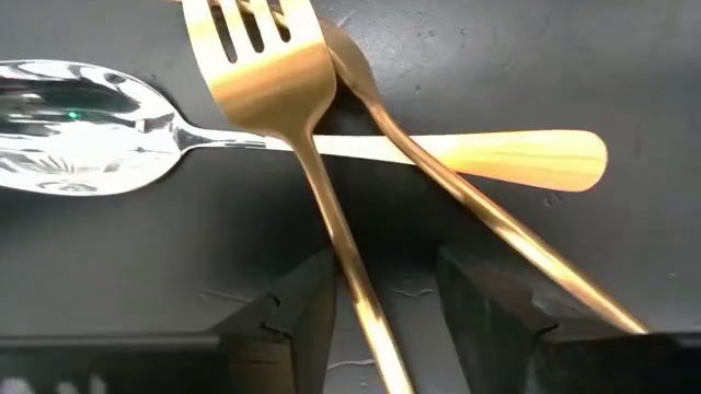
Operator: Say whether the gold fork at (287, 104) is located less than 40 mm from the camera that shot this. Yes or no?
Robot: no
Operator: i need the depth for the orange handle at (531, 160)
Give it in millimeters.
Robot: About 106 mm from the camera.
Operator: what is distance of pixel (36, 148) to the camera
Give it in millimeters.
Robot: 103 mm.
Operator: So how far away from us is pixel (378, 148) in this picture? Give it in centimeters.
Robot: It's about 10.7 cm away.
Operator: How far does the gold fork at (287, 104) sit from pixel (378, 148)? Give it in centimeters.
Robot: ~3.2 cm
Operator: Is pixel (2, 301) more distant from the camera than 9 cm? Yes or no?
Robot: yes
